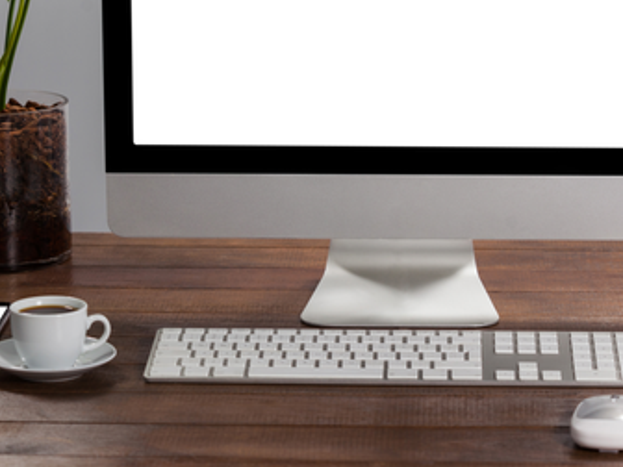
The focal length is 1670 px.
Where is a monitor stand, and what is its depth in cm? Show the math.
Location: (401, 286)
Endpoints: (317, 286), (483, 286)
Apparent size = 483 − 317 = 166 px
True size ≈ 14.7 cm
Depth = focal length × true size ÷ apparent size = 1670 × 14.7 ÷ 166 = 147.9 cm
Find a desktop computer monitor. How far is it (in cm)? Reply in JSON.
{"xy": [401, 41], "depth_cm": 144.4}
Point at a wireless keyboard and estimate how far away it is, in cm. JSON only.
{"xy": [406, 358], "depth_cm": 134.4}
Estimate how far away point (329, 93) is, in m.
1.447
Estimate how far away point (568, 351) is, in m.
1.356
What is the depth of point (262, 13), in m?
1.444
